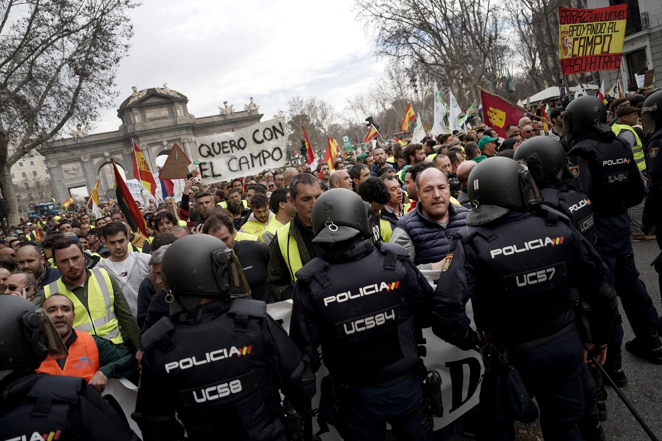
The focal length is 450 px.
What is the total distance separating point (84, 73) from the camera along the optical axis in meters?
19.5

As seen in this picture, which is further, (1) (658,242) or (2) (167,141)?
(2) (167,141)

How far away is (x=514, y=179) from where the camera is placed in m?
2.71

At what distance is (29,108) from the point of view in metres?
18.6

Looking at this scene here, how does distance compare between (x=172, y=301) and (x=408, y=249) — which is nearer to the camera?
(x=172, y=301)

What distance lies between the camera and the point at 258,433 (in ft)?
7.54

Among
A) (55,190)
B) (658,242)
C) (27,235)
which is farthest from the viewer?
(55,190)

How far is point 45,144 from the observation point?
21.9m

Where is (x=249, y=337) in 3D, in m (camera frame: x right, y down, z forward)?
(-0.41, 0.60, 2.29)

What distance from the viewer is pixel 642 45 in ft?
93.9

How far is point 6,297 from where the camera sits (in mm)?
2078

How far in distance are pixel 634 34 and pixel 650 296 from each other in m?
30.2

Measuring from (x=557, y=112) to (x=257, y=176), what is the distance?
70.3 feet

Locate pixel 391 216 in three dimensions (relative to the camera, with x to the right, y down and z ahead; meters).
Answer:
(0.64, -0.04, 4.76)

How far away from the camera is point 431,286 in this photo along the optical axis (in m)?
2.75

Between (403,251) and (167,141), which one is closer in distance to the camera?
(403,251)

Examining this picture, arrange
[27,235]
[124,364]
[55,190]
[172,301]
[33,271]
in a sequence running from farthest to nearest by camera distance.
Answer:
[55,190] → [27,235] → [33,271] → [124,364] → [172,301]

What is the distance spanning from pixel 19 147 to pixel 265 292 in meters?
20.8

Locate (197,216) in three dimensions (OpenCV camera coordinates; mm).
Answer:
(-2403, -66, 8133)

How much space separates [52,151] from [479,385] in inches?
931

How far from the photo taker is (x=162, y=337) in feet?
7.38

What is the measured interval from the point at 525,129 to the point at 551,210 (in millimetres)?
5672

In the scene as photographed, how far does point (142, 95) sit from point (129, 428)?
242ft
